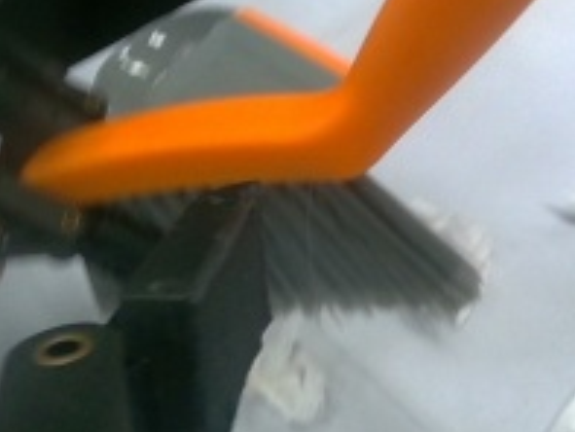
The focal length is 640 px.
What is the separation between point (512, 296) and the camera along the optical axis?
0.884ft

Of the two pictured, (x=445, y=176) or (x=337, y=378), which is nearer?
(x=337, y=378)

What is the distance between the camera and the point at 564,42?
380 millimetres

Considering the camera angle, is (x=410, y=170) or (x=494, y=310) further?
(x=410, y=170)

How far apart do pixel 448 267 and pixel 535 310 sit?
1.64 inches

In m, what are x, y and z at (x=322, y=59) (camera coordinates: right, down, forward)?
(0.026, -0.110, 0.442)

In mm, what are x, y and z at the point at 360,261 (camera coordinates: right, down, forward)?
(34, 21, 291)

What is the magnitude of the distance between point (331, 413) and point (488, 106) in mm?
203

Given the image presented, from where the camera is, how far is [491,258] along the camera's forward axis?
28.7 cm

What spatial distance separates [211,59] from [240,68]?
3.1cm

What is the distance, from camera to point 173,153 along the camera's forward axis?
0.172 m

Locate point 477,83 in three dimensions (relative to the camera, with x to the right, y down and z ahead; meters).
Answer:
(0.117, -0.082, 0.378)

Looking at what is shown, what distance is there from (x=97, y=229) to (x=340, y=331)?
0.127 metres

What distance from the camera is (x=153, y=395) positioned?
74 millimetres

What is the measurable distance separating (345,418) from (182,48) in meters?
0.344

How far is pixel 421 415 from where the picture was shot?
0.247 meters

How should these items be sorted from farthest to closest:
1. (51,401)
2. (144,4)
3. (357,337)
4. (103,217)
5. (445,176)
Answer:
(144,4), (445,176), (357,337), (103,217), (51,401)

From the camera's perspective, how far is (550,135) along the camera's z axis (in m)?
0.329

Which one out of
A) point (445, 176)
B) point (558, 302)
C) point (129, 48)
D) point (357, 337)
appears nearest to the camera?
point (558, 302)

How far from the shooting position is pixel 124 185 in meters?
0.186

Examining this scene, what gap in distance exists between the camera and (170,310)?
7.1 cm

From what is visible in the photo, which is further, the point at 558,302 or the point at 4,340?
the point at 4,340

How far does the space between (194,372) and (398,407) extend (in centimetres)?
19.7
